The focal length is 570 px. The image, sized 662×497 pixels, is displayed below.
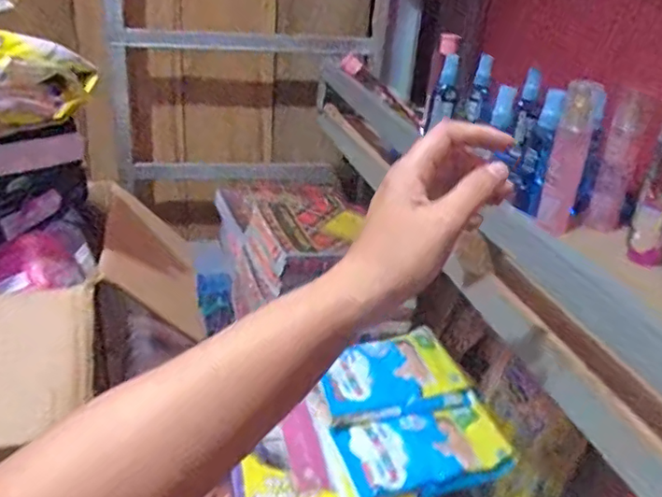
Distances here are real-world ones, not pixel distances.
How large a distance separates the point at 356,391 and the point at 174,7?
0.785m

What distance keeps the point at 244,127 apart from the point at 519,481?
81.5 centimetres

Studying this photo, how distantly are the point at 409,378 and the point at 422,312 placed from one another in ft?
0.440

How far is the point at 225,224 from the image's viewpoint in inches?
45.05

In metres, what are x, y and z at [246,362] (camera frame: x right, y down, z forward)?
(-0.044, 0.060, 0.302)

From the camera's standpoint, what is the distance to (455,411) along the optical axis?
807 mm

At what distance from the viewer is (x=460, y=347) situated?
907 mm

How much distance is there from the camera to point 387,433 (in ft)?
2.510

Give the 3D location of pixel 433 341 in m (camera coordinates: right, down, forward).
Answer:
(0.155, 0.140, 0.865)

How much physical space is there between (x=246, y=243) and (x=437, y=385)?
1.291 ft

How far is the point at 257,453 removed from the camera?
2.487 feet

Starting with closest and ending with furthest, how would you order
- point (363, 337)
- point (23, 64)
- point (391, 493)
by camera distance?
point (23, 64) → point (391, 493) → point (363, 337)

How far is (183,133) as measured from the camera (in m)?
1.155

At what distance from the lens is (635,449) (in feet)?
1.212

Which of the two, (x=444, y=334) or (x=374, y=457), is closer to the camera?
(x=374, y=457)

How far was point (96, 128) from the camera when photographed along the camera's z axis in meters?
1.086

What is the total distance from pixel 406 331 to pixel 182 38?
663 mm

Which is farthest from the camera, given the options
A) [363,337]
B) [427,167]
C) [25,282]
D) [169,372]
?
[363,337]

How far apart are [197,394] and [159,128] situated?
3.068 feet

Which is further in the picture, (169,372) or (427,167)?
(427,167)

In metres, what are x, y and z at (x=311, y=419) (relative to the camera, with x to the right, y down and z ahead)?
(-0.027, 0.232, 0.779)

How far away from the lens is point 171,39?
1.045 meters

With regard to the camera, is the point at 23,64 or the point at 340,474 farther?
the point at 340,474
